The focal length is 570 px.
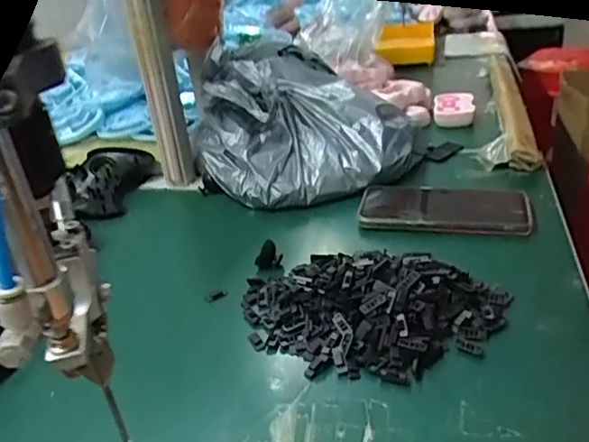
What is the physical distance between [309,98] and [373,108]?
7.5 cm

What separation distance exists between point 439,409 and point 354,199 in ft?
0.956

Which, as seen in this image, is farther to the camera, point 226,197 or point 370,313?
point 226,197

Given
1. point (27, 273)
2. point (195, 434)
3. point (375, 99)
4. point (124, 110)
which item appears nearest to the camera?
point (27, 273)

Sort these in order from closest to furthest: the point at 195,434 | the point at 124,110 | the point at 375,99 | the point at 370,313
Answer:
the point at 195,434 < the point at 370,313 < the point at 375,99 < the point at 124,110

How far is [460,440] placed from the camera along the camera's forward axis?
337 millimetres

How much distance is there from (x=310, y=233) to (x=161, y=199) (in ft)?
0.657

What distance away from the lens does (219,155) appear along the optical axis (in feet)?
2.193

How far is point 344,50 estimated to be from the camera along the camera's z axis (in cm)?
96.1

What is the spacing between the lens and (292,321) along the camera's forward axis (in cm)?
44.5

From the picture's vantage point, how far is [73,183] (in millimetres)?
712

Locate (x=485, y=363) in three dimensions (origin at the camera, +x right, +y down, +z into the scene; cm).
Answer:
(13.0, 9.6, 38.8)

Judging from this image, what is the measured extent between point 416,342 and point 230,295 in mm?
172

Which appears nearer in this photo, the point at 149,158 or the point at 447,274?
the point at 447,274

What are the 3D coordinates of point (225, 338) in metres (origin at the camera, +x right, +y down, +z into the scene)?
(-0.054, 0.093, 0.451)

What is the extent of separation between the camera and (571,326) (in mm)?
415

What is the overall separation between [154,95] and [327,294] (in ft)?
1.147

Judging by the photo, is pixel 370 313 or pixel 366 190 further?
pixel 366 190

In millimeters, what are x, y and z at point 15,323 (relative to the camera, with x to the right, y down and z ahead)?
(-76, 28, 156)

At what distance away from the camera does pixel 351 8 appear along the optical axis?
1.084m

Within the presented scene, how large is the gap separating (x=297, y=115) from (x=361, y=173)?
0.366 feet

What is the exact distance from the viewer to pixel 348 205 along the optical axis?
0.618 metres

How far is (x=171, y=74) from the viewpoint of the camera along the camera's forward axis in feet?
2.174
